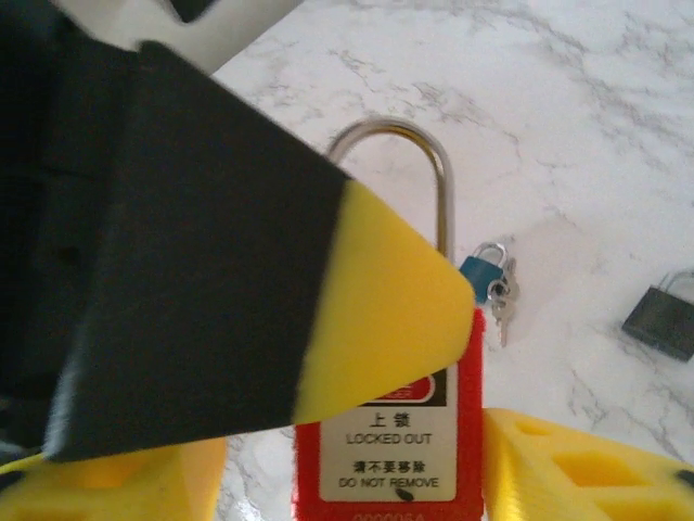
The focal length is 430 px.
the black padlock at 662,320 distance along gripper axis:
12cm.
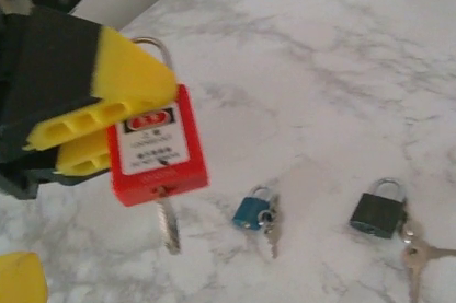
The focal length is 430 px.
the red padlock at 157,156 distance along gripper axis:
8cm.
